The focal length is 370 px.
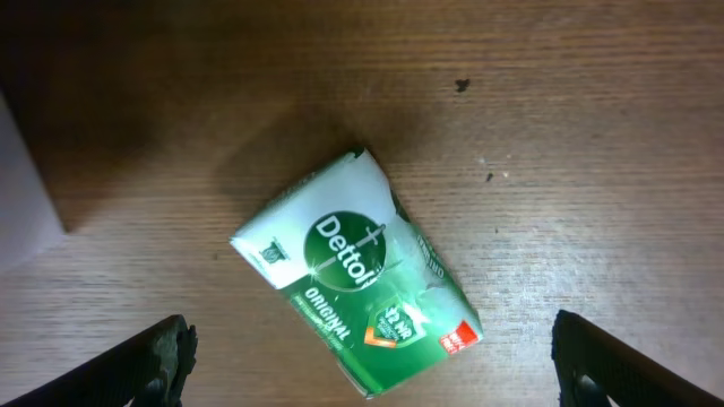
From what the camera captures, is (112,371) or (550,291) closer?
(112,371)

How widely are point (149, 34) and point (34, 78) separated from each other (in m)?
0.047

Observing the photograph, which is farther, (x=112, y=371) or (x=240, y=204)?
(x=240, y=204)

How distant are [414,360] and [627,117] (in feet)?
0.399

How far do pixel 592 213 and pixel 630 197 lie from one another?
16 millimetres

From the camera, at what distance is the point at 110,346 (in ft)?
0.556

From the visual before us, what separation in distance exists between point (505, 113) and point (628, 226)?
0.073 metres

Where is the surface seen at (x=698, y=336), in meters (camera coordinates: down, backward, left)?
(0.062, -0.168, -0.156)

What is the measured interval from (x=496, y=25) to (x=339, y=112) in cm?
6.3

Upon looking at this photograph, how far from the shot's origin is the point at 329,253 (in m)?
0.121

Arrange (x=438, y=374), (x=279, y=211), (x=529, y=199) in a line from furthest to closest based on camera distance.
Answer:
(x=438, y=374) → (x=529, y=199) → (x=279, y=211)

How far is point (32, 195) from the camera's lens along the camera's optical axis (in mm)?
141

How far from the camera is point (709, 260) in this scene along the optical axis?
0.156 metres

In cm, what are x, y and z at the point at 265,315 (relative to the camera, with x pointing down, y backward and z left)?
(5.1, -16.4, 4.2)

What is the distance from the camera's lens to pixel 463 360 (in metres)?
0.171

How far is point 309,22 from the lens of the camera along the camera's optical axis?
0.417 ft

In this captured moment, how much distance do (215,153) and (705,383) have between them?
249 millimetres

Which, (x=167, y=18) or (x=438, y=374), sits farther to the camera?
(x=438, y=374)

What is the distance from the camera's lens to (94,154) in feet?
0.464

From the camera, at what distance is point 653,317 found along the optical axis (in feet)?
0.540

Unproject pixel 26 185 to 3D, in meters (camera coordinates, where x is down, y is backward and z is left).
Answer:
(-0.006, -0.139, 0.127)

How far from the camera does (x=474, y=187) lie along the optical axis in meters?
0.146

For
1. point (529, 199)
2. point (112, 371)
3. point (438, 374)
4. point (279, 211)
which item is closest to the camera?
point (112, 371)
